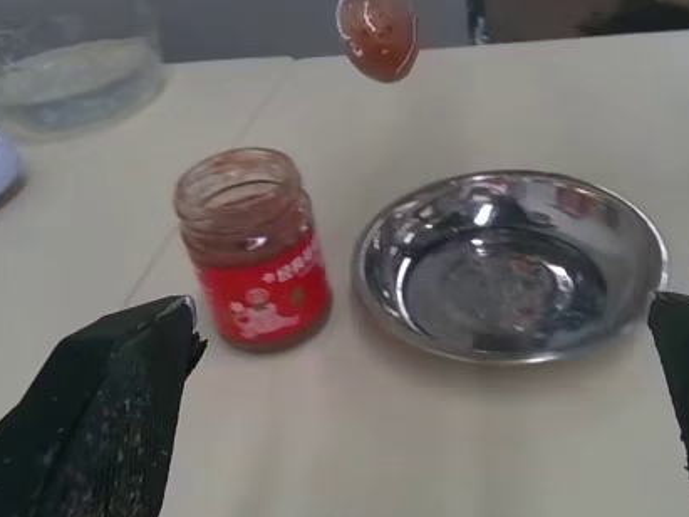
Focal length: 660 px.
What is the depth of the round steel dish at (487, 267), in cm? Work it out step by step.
Physical span ≈ 13.9 cm
Edge pixels: (354, 267), (666, 267)
Apparent span = 666 − 354 = 312 px
Distance from the camera = focal length × physical span ÷ apparent span = 660 × 13.9 ÷ 312 = 29.4 cm
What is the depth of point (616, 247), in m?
0.313
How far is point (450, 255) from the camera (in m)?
0.335
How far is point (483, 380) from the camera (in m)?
0.281
